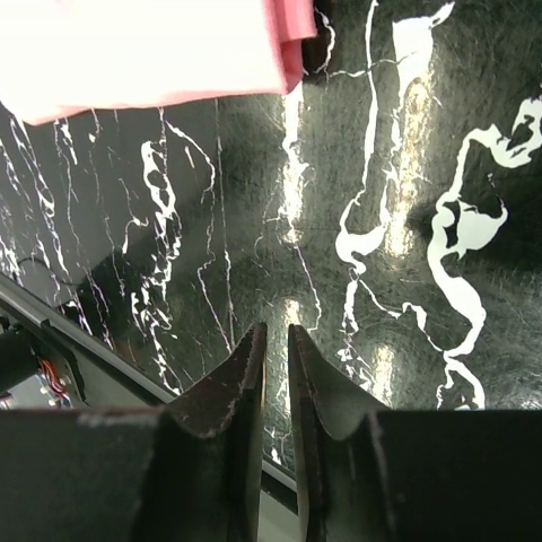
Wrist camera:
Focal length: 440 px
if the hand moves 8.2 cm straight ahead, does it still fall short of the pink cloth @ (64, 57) yes
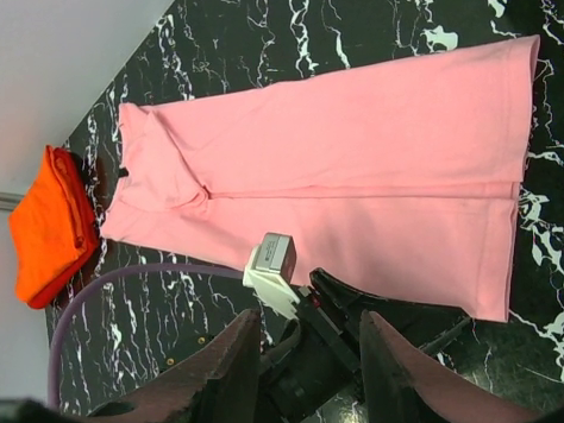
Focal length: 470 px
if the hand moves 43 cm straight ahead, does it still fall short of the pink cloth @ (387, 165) no
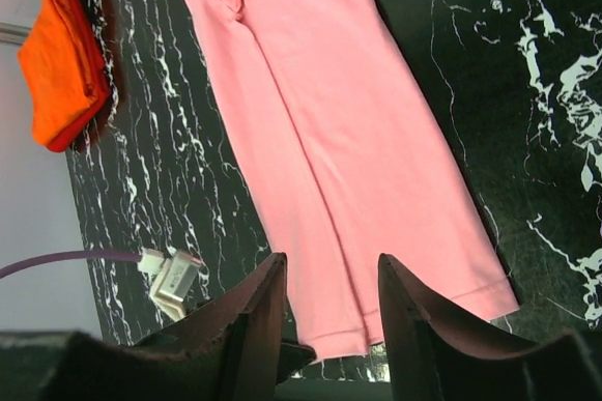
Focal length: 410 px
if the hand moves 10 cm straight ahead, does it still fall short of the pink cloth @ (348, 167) yes
